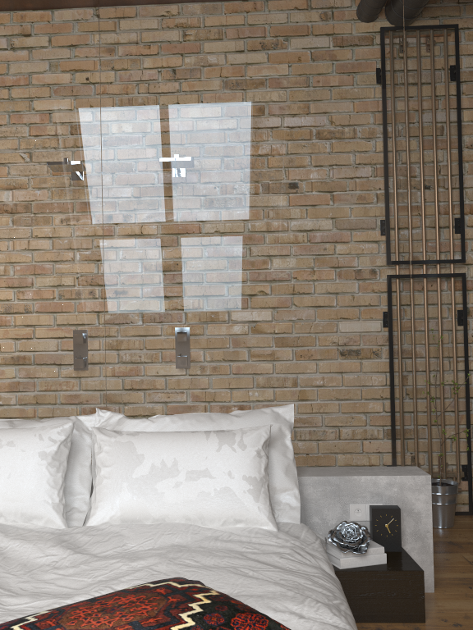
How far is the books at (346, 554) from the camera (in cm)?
292.5
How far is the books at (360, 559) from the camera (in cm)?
292.4
